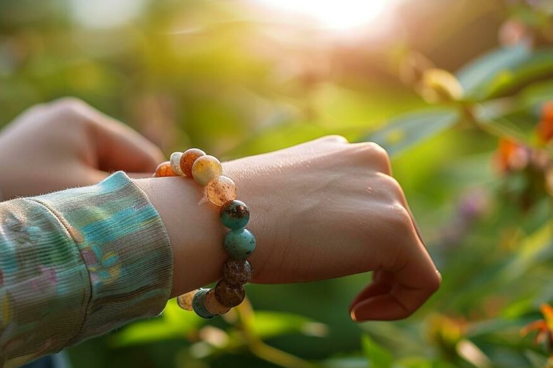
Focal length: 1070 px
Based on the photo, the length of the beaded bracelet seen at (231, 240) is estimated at 8.1 cm.
